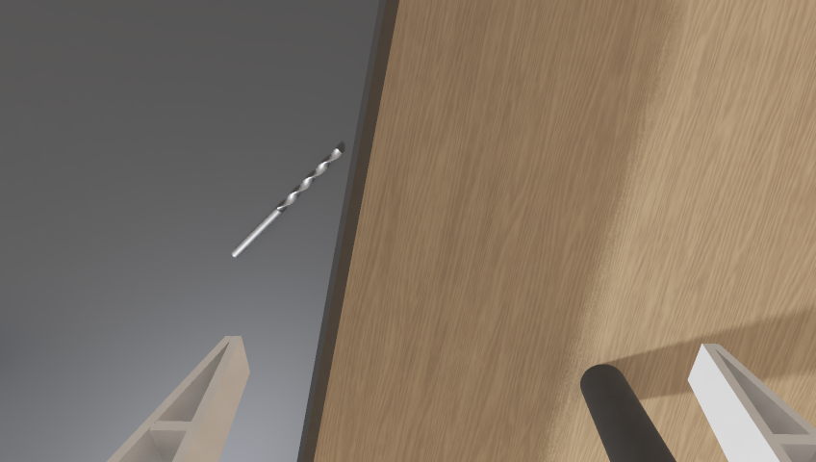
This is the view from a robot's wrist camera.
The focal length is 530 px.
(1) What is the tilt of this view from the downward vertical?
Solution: 12°
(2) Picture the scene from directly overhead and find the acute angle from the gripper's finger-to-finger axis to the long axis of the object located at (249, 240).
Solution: 43°
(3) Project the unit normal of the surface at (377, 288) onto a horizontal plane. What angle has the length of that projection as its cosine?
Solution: 90°
